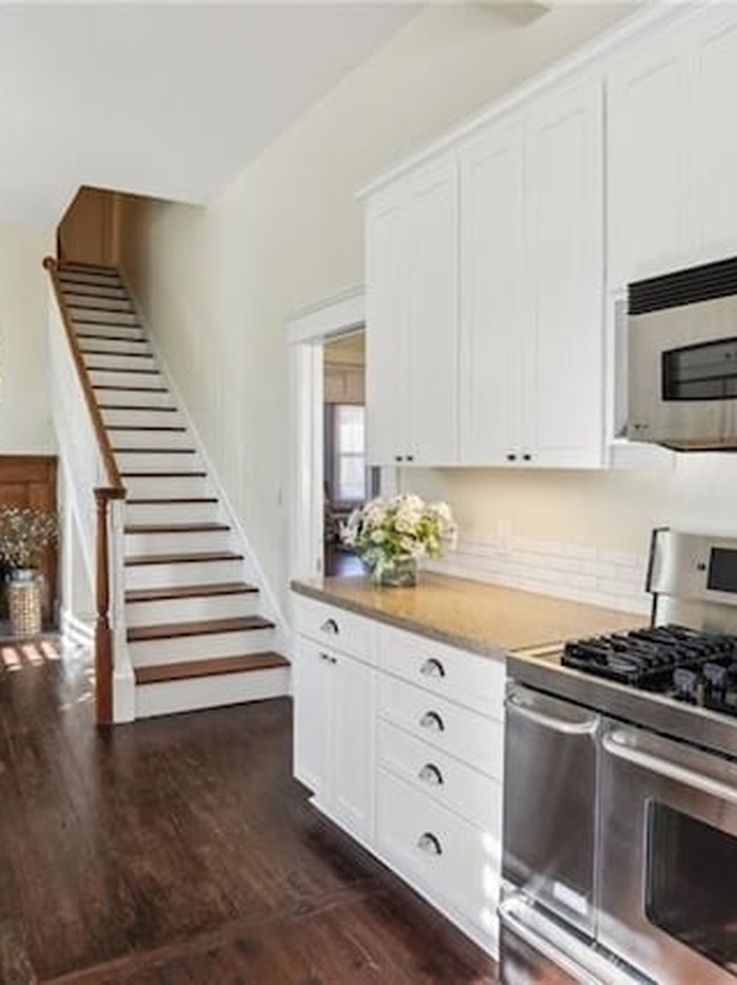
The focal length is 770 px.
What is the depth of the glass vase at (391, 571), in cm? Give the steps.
Opposite edges: (371, 572), (417, 572)
Real size ≈ 18.0 cm
Size in the image = 417 − 371 = 46 px
Depth = focal length × real size / size in the image = 770 × 18.0 / 46 = 301.3 cm
